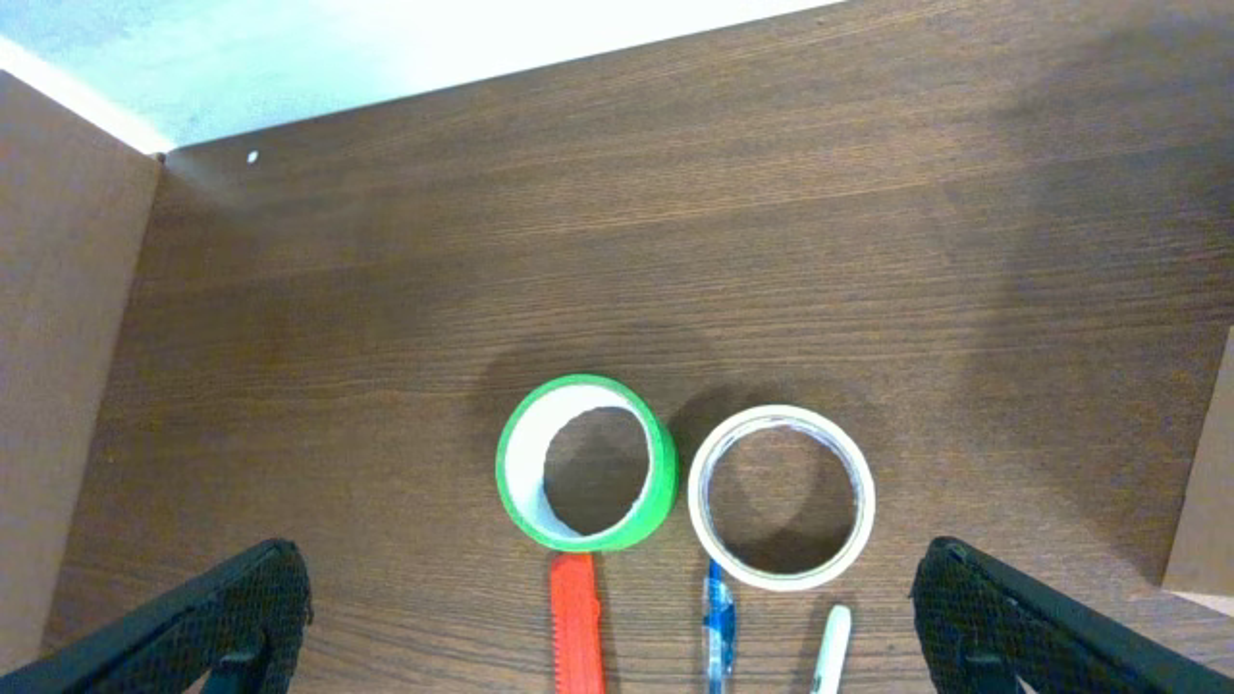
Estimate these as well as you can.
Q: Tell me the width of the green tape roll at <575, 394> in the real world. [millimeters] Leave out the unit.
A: 94
